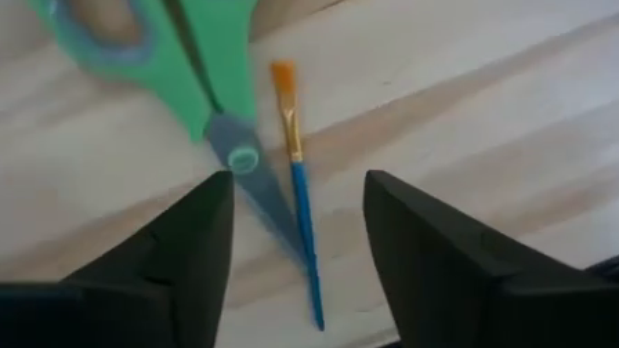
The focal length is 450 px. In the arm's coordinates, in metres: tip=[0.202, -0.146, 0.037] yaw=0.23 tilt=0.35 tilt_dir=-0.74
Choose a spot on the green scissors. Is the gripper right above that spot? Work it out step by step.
Green scissors: pixel (212, 105)
Spot straight below the gripper: (262, 82)
Gap right in the image ≈ -0.017 m
Gap up in the image ≈ -0.003 m
Image right, in the arm's axes = (cos(yaw), sin(yaw)) = (cos(0.23), sin(0.23)) = (0.974, 0.228)
Image up, in the arm's axes = (-sin(yaw), cos(yaw)) = (-0.228, 0.974)
Move = gap right × image right + gap up × image up = -0.017 × (0.974, 0.228) + (-0.003) × (-0.228, 0.974) = (-0.016, -0.007) m
New position = tip + move = (0.202, -0.146) + (-0.016, -0.007) = (0.186, -0.153) m
Length of the move = √((-0.016)² + (-0.007)²) = 0.017 m
Lined up (within 0.02 m)? 0.017 < 0.02, so yes
